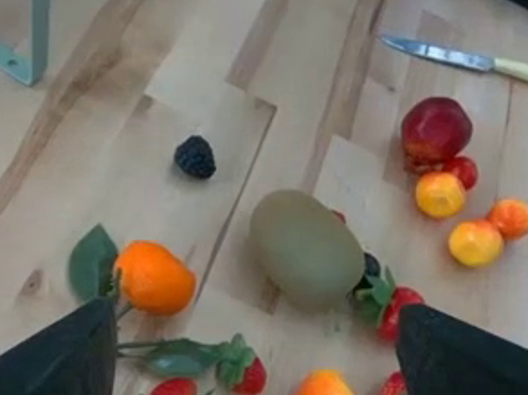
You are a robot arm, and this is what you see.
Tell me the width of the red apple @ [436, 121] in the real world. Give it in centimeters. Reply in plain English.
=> Close to 4.6cm.
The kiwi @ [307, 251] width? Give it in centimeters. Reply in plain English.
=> Around 7.1cm across.
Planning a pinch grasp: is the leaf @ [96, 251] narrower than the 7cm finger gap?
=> Yes.
